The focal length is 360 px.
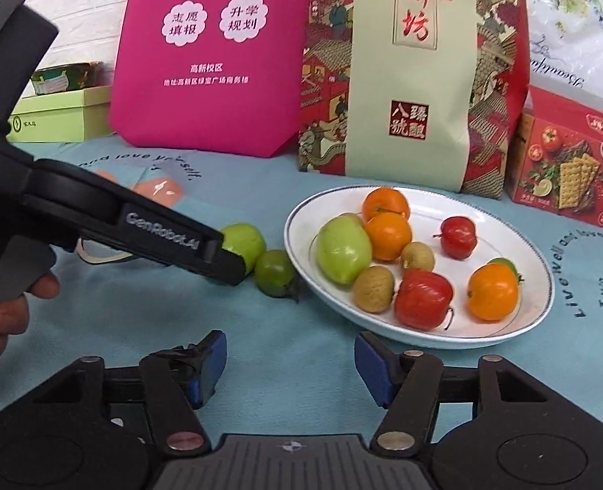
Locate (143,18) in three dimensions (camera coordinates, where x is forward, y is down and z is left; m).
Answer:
(0.419, -0.339, 0.233)

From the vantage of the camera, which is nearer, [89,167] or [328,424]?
[328,424]

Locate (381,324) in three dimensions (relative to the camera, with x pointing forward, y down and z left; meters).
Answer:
(0.175, 0.040, -0.040)

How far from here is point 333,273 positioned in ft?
0.740

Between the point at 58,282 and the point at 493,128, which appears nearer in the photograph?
the point at 58,282

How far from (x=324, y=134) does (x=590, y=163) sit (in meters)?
0.338

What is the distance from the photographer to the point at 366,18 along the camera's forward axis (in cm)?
32.0

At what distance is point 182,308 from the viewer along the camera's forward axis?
20.8 cm

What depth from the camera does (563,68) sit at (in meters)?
0.408

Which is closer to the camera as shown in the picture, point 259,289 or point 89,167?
point 259,289

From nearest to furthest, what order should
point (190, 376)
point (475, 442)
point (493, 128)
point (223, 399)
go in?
point (475, 442)
point (190, 376)
point (223, 399)
point (493, 128)

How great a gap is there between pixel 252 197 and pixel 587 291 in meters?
0.336

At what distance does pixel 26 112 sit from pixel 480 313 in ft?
2.530

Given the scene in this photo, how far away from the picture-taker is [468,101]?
1.127ft

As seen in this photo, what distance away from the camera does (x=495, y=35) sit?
1.012 feet

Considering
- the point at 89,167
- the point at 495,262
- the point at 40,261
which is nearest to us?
the point at 40,261

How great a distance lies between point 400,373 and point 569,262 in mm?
307

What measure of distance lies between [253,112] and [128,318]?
32.2 cm

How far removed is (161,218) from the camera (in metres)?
0.132

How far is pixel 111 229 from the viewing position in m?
0.114

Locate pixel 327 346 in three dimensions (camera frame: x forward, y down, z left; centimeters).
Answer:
(19.0, 5.5, -1.4)

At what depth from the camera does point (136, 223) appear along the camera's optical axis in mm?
123

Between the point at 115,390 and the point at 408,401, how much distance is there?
0.229 feet
